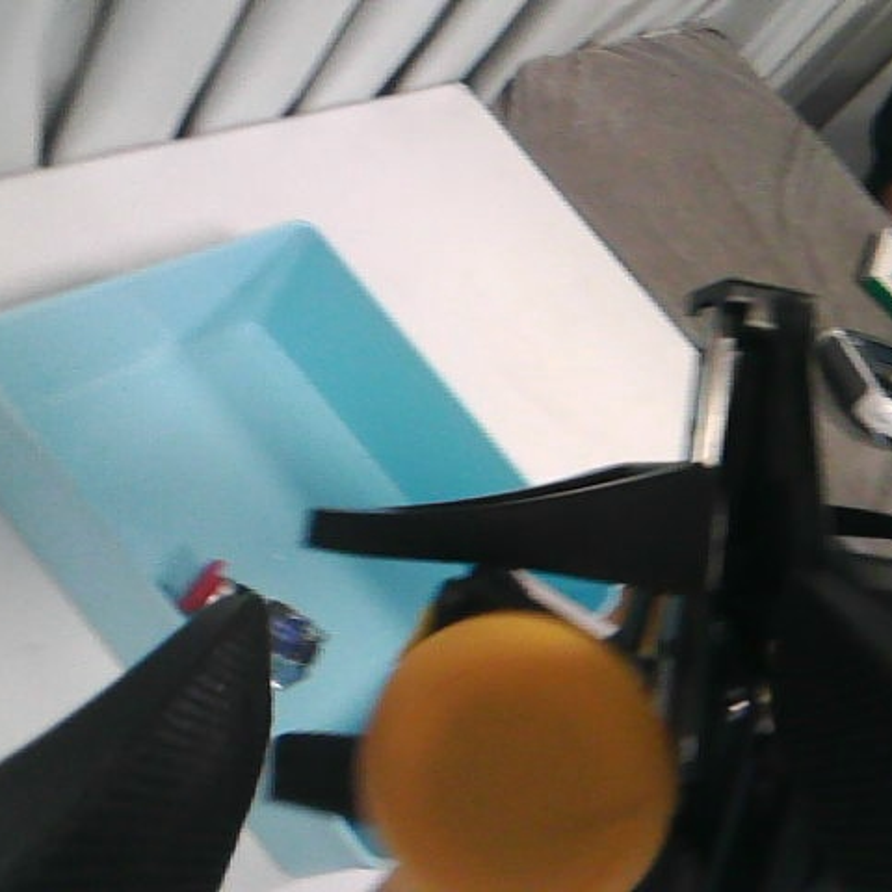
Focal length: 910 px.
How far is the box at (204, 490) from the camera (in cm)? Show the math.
Actual size: about 24.5 cm
Edges: (74, 600), (396, 331)
Apparent size = sqrt((396 - 74)^2 + (600 - 331)^2) = 420 px
Distance from the camera = focal length * actual size / apparent size = 910 * 24.5 / 420 = 53.1 cm
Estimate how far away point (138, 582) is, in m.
0.427
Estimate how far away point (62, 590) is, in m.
0.495
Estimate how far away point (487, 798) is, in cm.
11.8
